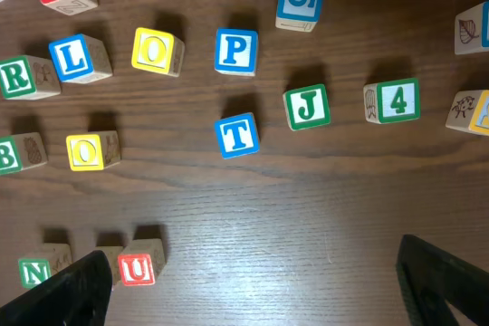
(1) If a scanner read this picture from top to bottom, which of the yellow cube located at (159, 49) or the small wooden cube located at (14, 152) would get scanned last?
A. the small wooden cube B. the yellow cube
Solution: A. the small wooden cube
(2) Would it be a mistake to describe the yellow cube located at (159, 49) as being to the left of the small wooden cube located at (14, 152) in this photo?
A. no B. yes
Solution: B. yes
(3) If the wrist camera were remounted upside down, on which side of the yellow cube located at (159, 49) would the gripper show up in its photos, right or left?
A. right B. left
Solution: B. left
